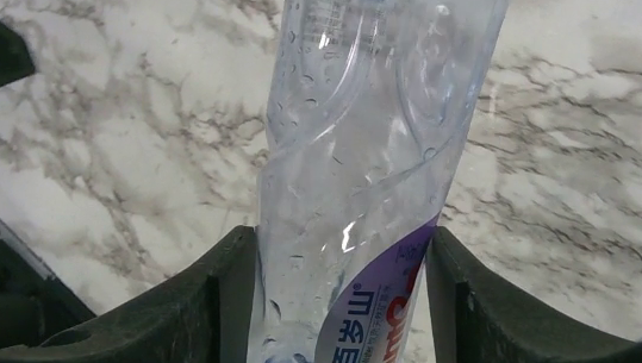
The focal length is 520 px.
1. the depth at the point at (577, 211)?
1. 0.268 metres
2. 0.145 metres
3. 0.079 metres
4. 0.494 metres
1.
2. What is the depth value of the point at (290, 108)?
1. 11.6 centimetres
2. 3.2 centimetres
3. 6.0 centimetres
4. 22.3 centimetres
1.
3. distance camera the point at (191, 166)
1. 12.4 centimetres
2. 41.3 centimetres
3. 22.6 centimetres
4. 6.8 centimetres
2.
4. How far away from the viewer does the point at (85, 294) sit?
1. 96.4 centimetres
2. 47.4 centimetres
2.
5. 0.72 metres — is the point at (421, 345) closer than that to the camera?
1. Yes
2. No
1.
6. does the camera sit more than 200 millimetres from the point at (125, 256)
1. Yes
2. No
1.
